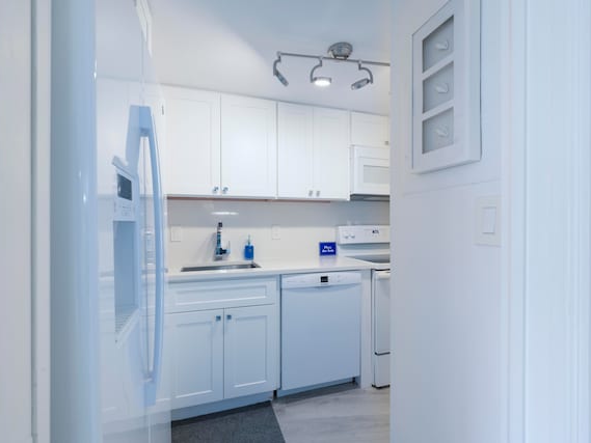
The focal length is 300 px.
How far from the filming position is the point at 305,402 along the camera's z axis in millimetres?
2082

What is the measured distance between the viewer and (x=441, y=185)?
38.6 inches

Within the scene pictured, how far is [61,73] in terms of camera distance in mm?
393

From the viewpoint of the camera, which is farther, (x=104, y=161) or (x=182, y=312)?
(x=182, y=312)

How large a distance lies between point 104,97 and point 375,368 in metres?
2.42

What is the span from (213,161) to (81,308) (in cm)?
190

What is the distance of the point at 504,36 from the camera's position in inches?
29.6

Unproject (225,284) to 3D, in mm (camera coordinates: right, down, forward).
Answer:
(-446, 405, 1901)

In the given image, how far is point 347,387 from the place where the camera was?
227 cm

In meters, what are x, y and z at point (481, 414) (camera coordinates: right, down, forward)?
(0.50, 0.52, 0.81)

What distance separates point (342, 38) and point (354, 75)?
40 cm

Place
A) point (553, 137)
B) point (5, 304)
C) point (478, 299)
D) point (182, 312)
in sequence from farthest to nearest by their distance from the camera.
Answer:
point (182, 312)
point (478, 299)
point (553, 137)
point (5, 304)

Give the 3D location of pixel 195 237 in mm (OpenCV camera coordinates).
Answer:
(-804, 126, 2388)

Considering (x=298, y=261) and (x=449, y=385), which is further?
(x=298, y=261)

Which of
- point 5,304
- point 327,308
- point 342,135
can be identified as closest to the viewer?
point 5,304

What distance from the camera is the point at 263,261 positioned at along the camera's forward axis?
2512 millimetres

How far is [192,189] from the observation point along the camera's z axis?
6.99 feet

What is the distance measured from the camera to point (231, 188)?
7.33 ft

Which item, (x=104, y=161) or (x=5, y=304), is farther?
(x=104, y=161)

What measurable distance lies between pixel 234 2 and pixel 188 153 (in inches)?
40.8

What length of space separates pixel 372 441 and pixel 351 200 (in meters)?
1.89

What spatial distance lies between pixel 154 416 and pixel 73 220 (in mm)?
728

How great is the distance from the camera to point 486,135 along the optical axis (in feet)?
2.70
